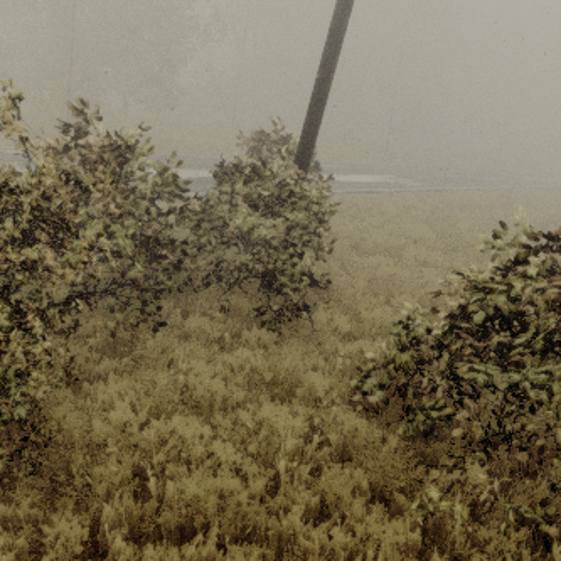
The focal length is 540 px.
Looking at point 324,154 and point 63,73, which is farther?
point 324,154

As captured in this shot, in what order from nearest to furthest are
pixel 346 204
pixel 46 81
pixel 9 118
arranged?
1. pixel 9 118
2. pixel 346 204
3. pixel 46 81

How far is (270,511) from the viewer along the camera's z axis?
500 centimetres

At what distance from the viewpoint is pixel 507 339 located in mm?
4414

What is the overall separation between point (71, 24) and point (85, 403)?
2385 centimetres

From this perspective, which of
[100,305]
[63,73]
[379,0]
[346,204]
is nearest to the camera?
[100,305]

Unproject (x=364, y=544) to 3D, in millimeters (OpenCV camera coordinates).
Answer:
(776, 2366, 4736)

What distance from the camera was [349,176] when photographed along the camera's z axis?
83.1 ft

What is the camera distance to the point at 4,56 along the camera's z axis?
1303 inches

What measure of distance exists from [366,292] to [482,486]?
18.7ft

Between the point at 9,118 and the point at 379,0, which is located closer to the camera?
the point at 9,118

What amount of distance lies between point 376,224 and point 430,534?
1219 cm

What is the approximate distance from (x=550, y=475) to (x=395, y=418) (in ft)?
5.91

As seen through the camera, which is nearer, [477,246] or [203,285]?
[477,246]

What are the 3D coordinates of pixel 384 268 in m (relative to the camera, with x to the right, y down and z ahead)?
(2.19, -0.24, 10.86)

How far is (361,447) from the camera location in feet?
18.0

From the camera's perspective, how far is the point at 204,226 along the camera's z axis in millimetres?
8493

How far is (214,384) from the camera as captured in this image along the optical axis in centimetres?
584

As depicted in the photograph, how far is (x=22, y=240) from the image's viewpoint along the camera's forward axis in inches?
176

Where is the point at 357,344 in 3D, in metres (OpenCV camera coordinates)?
(1.11, 0.89, 7.38)

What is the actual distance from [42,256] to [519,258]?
4.06 m
